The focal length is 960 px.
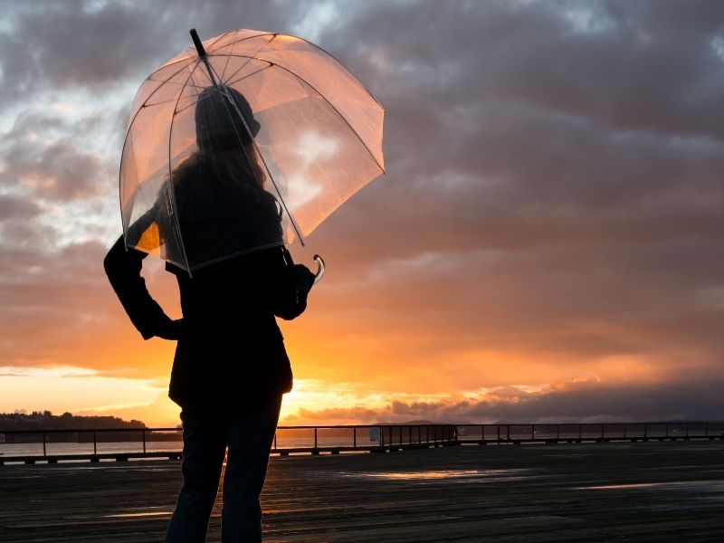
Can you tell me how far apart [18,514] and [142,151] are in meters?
6.88

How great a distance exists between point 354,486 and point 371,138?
906 centimetres

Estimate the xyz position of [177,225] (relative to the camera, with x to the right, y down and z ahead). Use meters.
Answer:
(-0.83, -0.21, 4.32)

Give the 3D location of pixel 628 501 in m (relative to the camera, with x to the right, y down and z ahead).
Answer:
(2.79, 2.41, 10.05)

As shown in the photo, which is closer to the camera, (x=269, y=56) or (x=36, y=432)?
(x=269, y=56)

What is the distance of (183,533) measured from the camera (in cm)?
403

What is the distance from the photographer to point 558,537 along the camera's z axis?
7.00 m

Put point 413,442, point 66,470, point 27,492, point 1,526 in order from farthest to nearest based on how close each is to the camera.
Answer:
point 413,442, point 66,470, point 27,492, point 1,526

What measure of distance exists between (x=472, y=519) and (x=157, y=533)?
2690 millimetres

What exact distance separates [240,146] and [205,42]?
841 mm

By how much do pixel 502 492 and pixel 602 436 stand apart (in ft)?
143

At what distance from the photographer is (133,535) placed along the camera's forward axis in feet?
25.0

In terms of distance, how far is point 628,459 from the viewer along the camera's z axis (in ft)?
80.1

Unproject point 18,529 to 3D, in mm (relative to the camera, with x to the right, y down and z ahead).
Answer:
(-3050, 2294, 8523)

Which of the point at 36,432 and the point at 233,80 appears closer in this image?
the point at 233,80

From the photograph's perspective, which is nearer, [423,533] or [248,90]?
[248,90]

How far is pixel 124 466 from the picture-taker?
26266mm

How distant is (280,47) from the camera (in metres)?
5.42

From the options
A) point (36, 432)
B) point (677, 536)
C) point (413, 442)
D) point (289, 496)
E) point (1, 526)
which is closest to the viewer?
point (677, 536)

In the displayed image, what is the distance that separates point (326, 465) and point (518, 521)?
52.4 feet

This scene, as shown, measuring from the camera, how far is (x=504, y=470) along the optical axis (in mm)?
19031

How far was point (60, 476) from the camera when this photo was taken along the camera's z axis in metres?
20.4

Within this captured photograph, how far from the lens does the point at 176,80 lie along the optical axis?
4.86 meters
